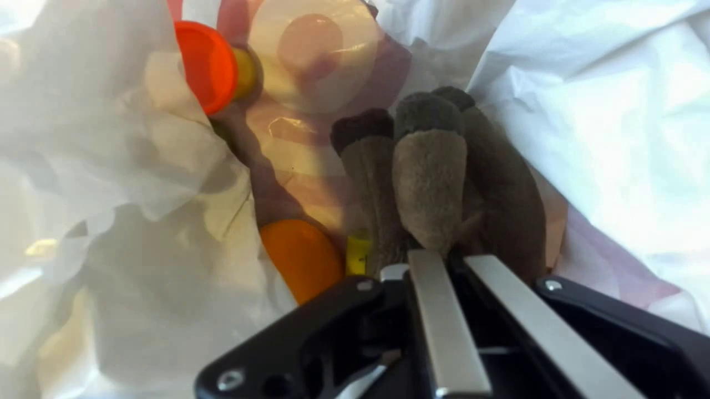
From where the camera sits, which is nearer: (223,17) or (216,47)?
(216,47)

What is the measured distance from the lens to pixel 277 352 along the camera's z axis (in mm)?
88

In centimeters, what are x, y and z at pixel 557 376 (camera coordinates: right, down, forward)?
(4.0, 3.5, 8.1)

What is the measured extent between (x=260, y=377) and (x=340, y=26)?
23.7cm

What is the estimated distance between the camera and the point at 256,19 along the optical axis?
270 mm

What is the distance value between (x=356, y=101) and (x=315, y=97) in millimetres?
29

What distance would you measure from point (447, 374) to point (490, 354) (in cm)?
2.5

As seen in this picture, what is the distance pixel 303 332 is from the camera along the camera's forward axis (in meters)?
0.095

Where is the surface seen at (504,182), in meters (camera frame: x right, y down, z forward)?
(0.058, -0.008, 0.161)

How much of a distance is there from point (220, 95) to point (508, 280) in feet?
0.626

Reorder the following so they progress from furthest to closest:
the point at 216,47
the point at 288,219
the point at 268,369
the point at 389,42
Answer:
the point at 288,219 > the point at 389,42 > the point at 216,47 > the point at 268,369

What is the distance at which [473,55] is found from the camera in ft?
0.857

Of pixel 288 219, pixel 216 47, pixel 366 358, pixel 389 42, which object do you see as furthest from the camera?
pixel 288 219

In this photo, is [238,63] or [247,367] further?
[238,63]

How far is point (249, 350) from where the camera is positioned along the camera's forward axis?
88mm

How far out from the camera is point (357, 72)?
27.1 centimetres

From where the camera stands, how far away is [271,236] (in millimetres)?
288

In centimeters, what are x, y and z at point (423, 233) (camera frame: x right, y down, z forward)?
(2.3, 1.1, 14.0)

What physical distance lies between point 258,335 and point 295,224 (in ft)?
0.689

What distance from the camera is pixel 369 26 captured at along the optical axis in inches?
10.33

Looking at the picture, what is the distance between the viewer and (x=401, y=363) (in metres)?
0.092

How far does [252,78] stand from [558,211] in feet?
0.727

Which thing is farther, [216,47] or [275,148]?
[275,148]
